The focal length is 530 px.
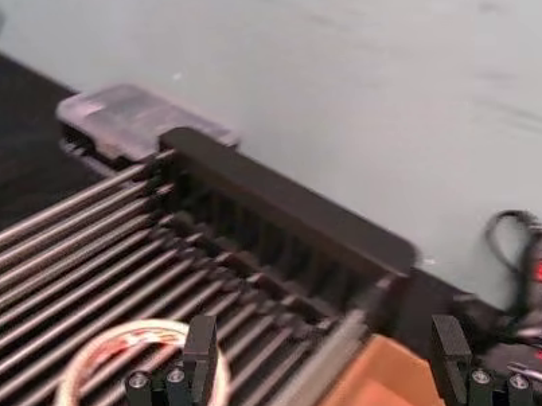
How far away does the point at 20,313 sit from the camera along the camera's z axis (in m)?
0.365

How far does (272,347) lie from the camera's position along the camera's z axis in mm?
354

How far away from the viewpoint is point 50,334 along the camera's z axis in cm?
35.2

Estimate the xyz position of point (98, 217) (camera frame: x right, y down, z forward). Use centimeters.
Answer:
(-12.4, 1.0, 39.1)

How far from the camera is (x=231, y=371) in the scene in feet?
1.127

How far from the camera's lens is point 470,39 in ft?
1.080

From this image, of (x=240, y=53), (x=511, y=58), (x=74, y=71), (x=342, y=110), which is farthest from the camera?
(x=74, y=71)

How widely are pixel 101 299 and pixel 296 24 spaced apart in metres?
0.251

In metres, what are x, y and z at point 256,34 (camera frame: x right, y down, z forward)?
(-0.012, -0.144, 0.444)

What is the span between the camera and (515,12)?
0.304 m

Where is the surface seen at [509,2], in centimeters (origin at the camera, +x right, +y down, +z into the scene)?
(14.4, -12.2, 30.4)

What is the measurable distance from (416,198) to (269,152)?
150 mm

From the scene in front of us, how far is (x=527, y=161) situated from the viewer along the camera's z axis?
0.340 metres

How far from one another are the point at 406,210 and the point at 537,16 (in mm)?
179

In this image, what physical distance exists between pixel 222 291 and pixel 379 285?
0.130 metres

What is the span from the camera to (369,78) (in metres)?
0.391

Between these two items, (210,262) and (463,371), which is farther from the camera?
(210,262)

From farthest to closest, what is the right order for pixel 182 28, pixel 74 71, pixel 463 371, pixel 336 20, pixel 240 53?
pixel 74 71
pixel 182 28
pixel 240 53
pixel 336 20
pixel 463 371

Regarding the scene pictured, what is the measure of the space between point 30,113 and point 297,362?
0.433m

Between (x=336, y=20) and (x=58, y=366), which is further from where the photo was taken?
(x=336, y=20)

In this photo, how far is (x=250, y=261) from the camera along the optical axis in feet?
1.333

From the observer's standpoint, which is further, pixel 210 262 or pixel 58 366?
pixel 210 262

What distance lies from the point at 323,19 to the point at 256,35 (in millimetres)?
73
